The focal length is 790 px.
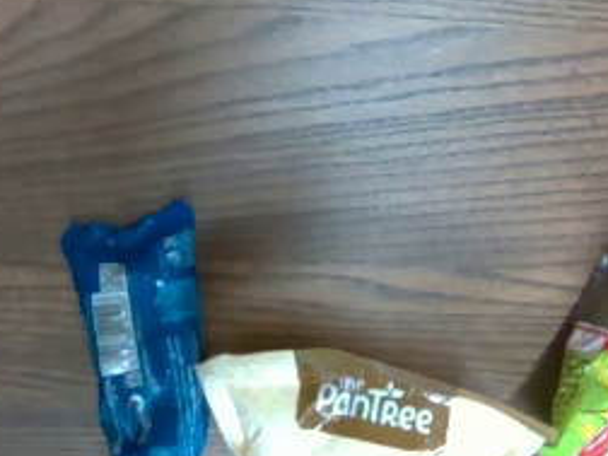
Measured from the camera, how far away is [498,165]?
0.384 meters

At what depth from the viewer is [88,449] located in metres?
0.395

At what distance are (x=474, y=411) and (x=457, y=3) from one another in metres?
0.191

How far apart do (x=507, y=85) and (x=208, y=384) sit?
7.90 inches

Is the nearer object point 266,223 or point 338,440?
point 338,440

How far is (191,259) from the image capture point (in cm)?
36.4

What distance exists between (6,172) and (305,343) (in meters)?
0.163

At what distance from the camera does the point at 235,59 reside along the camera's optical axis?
0.368m

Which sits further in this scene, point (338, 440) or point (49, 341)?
point (49, 341)

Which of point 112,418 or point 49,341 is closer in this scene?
point 112,418

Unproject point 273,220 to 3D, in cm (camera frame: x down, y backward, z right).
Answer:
(-0.4, -38.2, -1.4)

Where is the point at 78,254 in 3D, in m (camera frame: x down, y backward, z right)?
(0.011, -0.364, -0.101)

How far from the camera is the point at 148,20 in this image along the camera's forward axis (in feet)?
1.191

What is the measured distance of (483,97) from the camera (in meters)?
0.378

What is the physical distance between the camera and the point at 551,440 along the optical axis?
369 mm

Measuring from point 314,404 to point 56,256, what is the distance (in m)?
0.139

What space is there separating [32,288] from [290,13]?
17.8 cm

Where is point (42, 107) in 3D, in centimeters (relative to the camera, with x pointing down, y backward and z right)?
(-5.7, -36.7, -12.1)

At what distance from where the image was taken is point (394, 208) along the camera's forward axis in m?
0.385

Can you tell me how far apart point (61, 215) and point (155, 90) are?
0.073 meters

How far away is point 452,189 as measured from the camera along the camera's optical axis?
385mm
